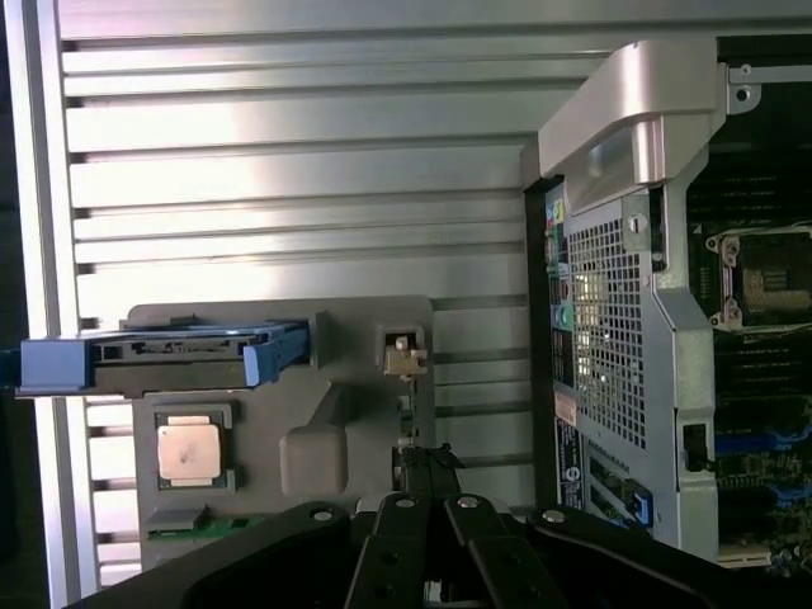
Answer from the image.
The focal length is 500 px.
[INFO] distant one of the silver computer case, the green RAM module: the green RAM module
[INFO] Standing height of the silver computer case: 169 millimeters
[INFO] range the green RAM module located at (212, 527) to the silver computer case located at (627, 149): 345 millimeters
